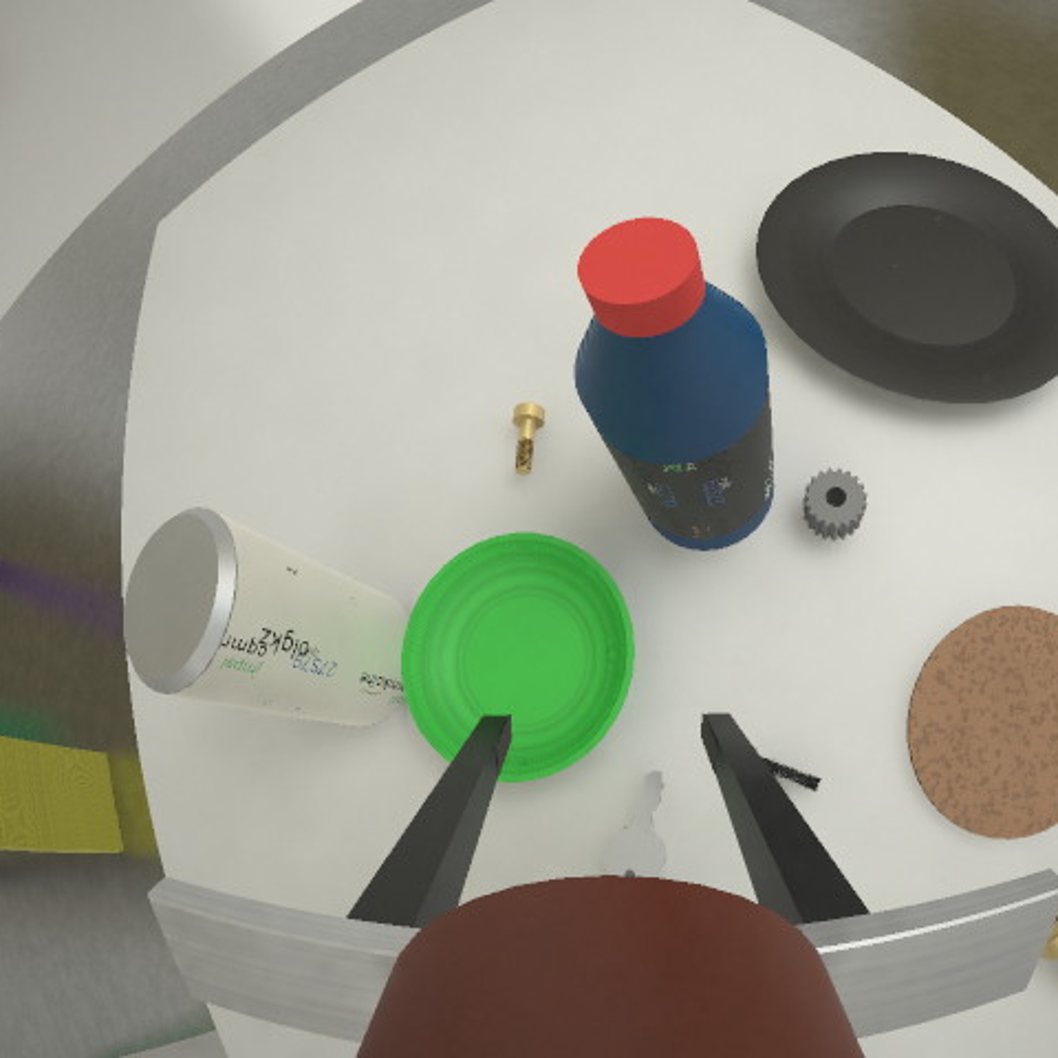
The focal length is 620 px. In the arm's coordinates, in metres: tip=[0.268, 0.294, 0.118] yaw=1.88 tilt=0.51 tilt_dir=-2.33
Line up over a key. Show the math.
Key: pixel (640, 836)
Going straight down, the gripper lands at: (660, 734)
Offset right in the image ≈ -0.009 m
Offset up in the image ≈ -0.040 m
Image right, in the arm's axes = (cos(yaw), sin(yaw)) = (cos(1.88), sin(1.88)) = (-0.304, 0.953)
Image up, in the arm's axes = (-sin(yaw), cos(yaw)) = (-0.953, -0.304)
Move = offset right × image right + offset up × image up = -0.009 × (-0.304, 0.953) + (-0.040) × (-0.953, -0.304) = (0.041, 0.004) m
Target = tip + move = (0.268, 0.294) + (0.041, 0.004) = (0.309, 0.298) m
Distance to move = √(0.041² + 0.004²) = 0.041 m
Already lined up (within 0.02 m)? 0.041 ≥ 0.02, so no
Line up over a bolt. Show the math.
Bolt: pixel (792, 774)
Going straight down, the gripper lands at: (660, 734)
Offset right in the image ≈ 0.050 m
Offset up in the image ≈ -0.017 m
Image right, in the arm's axes = (cos(yaw), sin(yaw)) = (cos(1.88), sin(1.88)) = (-0.304, 0.953)
Image up, in the arm's axes = (-sin(yaw), cos(yaw)) = (-0.953, -0.304)
Move = offset right × image right + offset up × image up = 0.050 × (-0.304, 0.953) + (-0.017) × (-0.953, -0.304) = (0.001, 0.053) m
Target = tip + move = (0.268, 0.294) + (0.001, 0.053) = (0.269, 0.347) m
Distance to move = √(0.001² + 0.053²) = 0.053 m
Already lined up (within 0.02 m)? 0.053 ≥ 0.02, so no
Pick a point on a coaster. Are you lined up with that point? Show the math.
Coaster: pixel (1010, 721)
Going straight down, the gripper lands at: (660, 734)
Offset right in the image ≈ 0.139 m
Offset up in the image ≈ -0.008 m, ignoring height (the point only appears above the landing spot because of the viewpoint)
Image right, in the arm's axes = (cos(yaw), sin(yaw)) = (cos(1.88), sin(1.88)) = (-0.304, 0.953)
Image up, in the arm's axes = (-sin(yaw), cos(yaw)) = (-0.953, -0.304)
Move = offset right × image right + offset up × image up = 0.139 × (-0.304, 0.953) + (-0.008) × (-0.953, -0.304) = (-0.035, 0.135) m
Target = tip + move = (0.268, 0.294) + (-0.035, 0.135) = (0.233, 0.429) m
Distance to move = √((-0.035)² + 0.135²) = 0.139 m
Lined up (within 0.02 m)? 0.139 ≥ 0.02, so no
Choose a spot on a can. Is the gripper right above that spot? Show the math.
Can: pixel (258, 627)
Going straight down, the gripper lands at: (660, 734)
Offset right in the image ≈ -0.110 m
Offset up in the image ≈ 0.027 m
Image right, in the arm's axes = (cos(yaw), sin(yaw)) = (cos(1.88), sin(1.88)) = (-0.304, 0.953)
Image up, in the arm's axes = (-sin(yaw), cos(yaw)) = (-0.953, -0.304)
Move = offset right × image right + offset up × image up = -0.110 × (-0.304, 0.953) + 0.027 × (-0.953, -0.304) = (0.008, -0.113) m
Target = tip + move = (0.268, 0.294) + (0.008, -0.113) = (0.276, 0.181) m
Distance to move = √(0.008² + (-0.113)²) = 0.113 m
Lined up (within 0.02 m)? 0.113 ≥ 0.02, so no
